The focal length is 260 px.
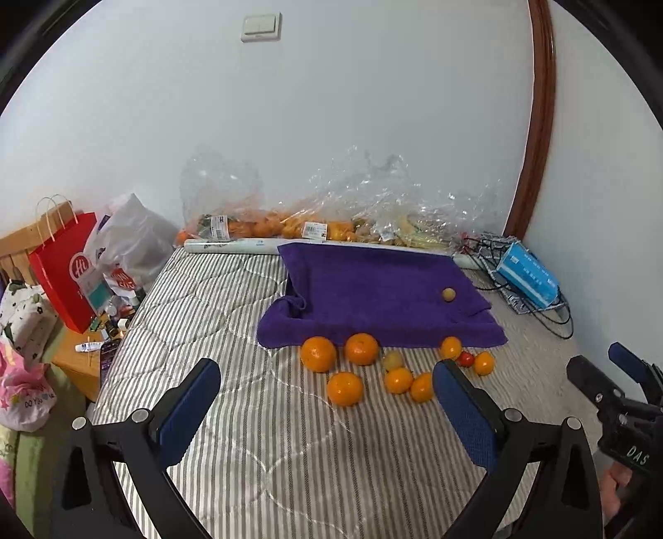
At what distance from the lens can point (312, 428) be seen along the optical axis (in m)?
0.245

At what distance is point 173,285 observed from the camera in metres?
0.411

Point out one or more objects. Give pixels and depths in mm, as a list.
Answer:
- striped bed (257, 456): 213 mm

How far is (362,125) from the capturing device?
49.9cm

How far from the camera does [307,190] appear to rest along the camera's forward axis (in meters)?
0.557

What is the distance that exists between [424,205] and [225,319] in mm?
485

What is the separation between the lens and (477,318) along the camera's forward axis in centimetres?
37.7

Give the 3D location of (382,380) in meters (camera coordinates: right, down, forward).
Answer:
(0.069, 0.117, 0.304)

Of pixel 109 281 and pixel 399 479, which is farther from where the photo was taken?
pixel 109 281

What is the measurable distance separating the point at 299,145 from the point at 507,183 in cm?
62.6

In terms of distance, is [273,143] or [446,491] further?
[273,143]

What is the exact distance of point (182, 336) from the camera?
1.074ft

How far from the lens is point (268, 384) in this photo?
0.938 ft

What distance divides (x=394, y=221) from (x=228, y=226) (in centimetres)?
36.4

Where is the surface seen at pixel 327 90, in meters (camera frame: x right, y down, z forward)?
(0.001, -0.440, 0.443)

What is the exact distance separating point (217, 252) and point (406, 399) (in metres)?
0.445

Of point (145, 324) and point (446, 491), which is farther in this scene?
point (145, 324)

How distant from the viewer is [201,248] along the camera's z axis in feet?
1.596
